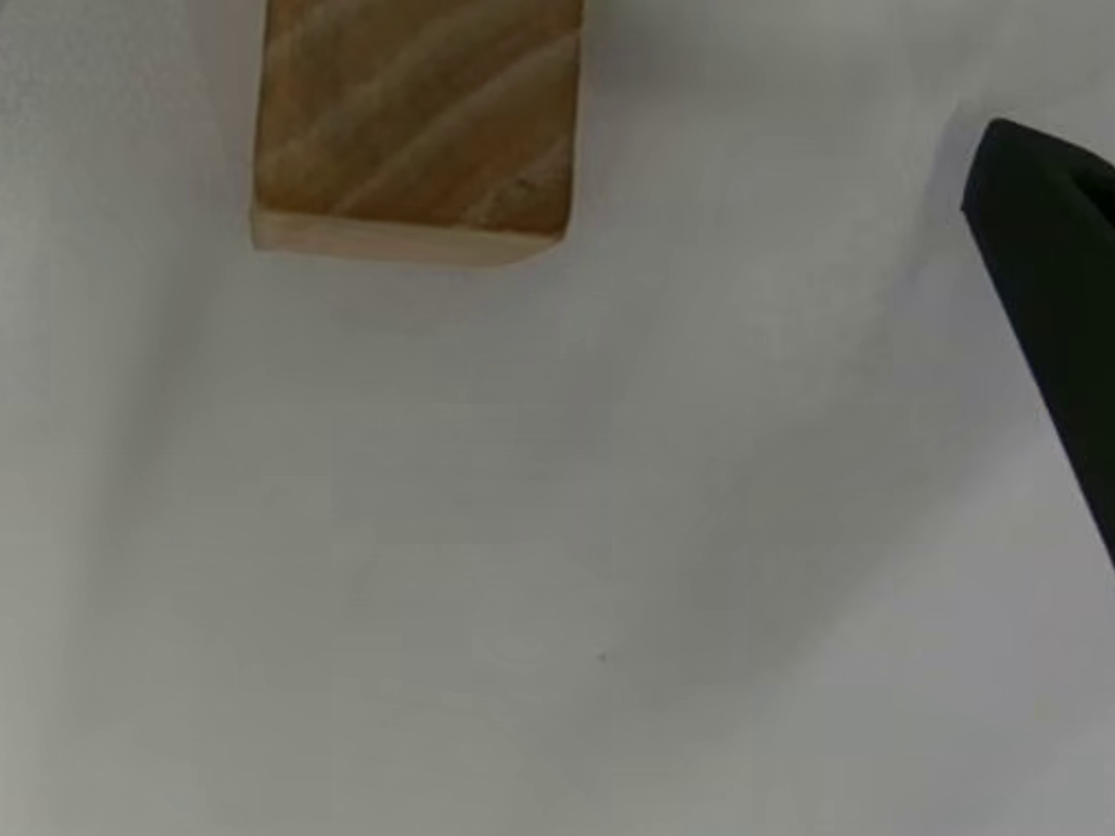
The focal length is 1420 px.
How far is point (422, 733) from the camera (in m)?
0.203
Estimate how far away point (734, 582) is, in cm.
17.9
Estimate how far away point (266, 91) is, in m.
0.111
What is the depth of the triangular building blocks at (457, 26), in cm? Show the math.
Actual span ≈ 2.5 cm
Edge pixels: (267, 12), (582, 36)
Span in pixels = √((582 - 267)² + (36 - 12)²) = 316 px
Distance = focal length × actual span / span in pixels = 1420 × 2.5 / 316 = 11.2 cm
